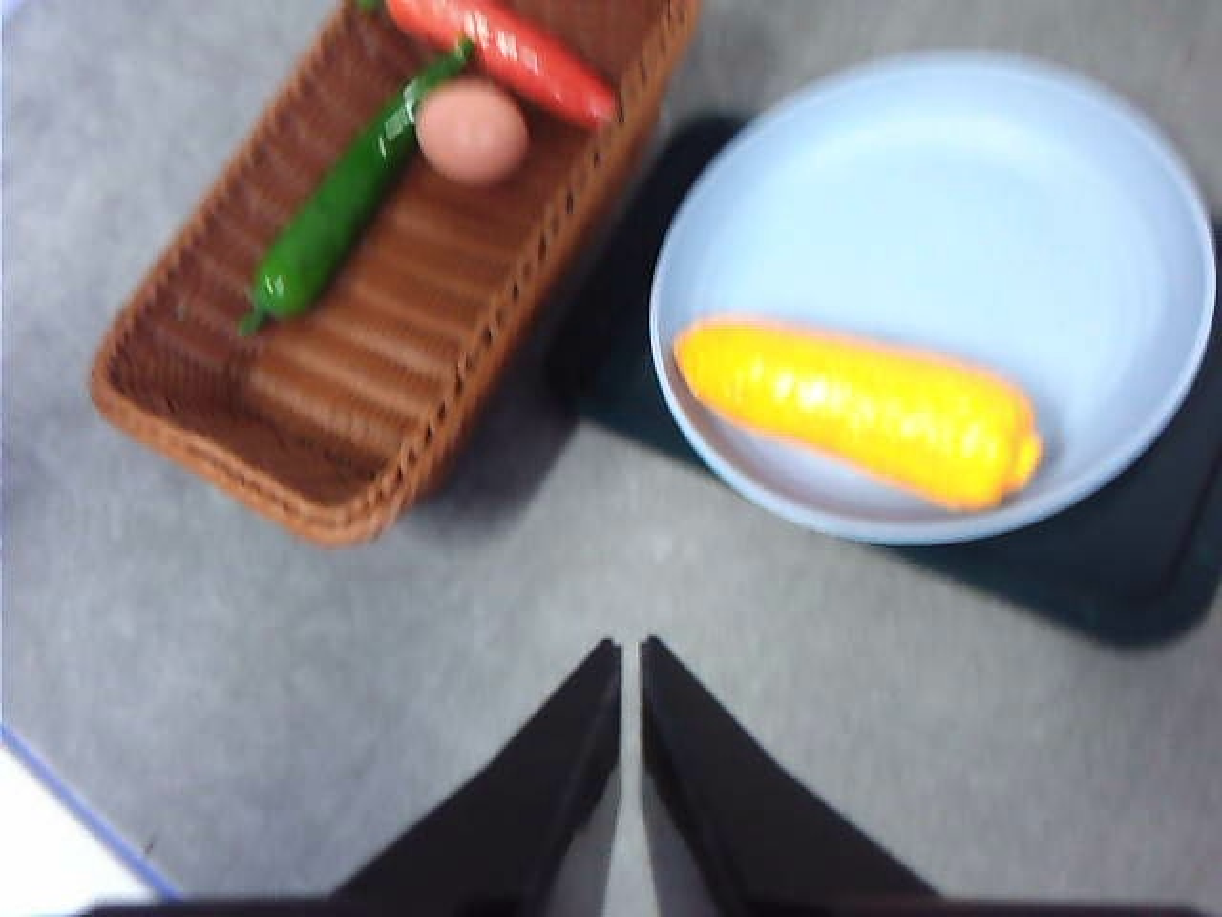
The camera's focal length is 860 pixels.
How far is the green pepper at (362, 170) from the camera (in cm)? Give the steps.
Actual size ~ 16.3 cm
Endpoints: (255, 332), (436, 60)
Apparent size = sqrt((436 - 255)**2 + (332 - 60)**2) = 327 px
Distance = focal length * actual size / apparent size = 860 * 16.3 / 327 = 42.9 cm
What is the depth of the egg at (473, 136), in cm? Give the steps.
Actual size ~ 5.2 cm
Endpoints: (447, 84), (497, 183)
Apparent size = sqrt((497 - 447)**2 + (183 - 84)**2) = 111 px
Distance = focal length * actual size / apparent size = 860 * 5.2 / 111 = 40.3 cm
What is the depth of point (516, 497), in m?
0.380
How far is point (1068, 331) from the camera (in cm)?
32.6
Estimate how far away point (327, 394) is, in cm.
42.4
